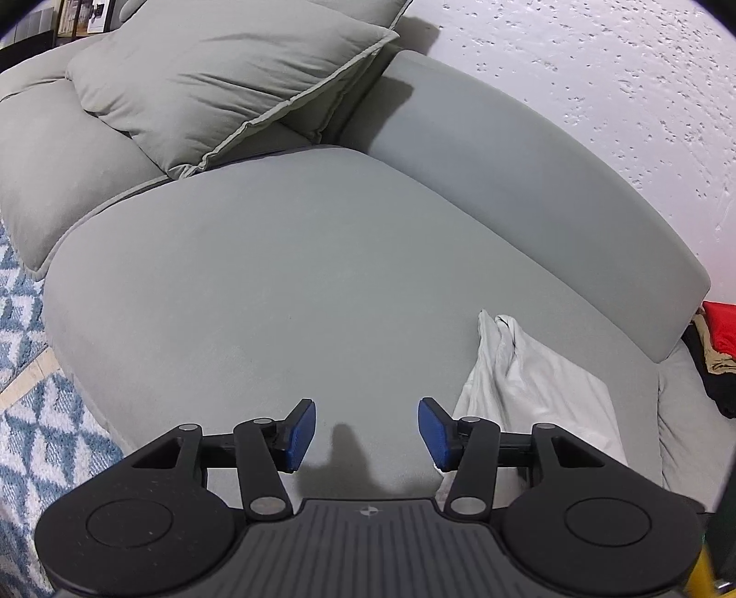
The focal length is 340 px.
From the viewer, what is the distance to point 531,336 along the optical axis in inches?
16.30

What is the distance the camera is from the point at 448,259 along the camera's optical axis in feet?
1.549

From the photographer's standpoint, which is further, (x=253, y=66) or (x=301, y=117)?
(x=301, y=117)

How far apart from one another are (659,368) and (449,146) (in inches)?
26.77

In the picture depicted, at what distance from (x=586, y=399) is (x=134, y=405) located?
18.47 inches

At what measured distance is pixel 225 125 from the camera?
455 mm

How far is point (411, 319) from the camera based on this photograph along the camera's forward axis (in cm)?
35.7

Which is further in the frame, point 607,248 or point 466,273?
point 607,248

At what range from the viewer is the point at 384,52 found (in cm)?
63.2

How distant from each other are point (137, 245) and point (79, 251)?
0.227 ft

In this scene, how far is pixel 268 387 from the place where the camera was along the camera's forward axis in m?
0.247

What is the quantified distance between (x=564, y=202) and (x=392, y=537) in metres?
0.728

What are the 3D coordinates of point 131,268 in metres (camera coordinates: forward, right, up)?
(0.267, -0.226, 0.052)

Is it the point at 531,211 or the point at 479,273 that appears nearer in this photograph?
the point at 479,273

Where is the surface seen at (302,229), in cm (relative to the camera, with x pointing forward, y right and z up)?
(39.9, -8.0, 11.4)

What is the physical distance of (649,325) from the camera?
0.570m

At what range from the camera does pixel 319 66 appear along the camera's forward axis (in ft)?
1.605

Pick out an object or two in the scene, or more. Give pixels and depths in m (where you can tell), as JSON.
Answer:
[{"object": "backrest", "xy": [529, 175], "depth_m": 0.602}, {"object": "blue-white patterned rug", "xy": [28, 423]}]
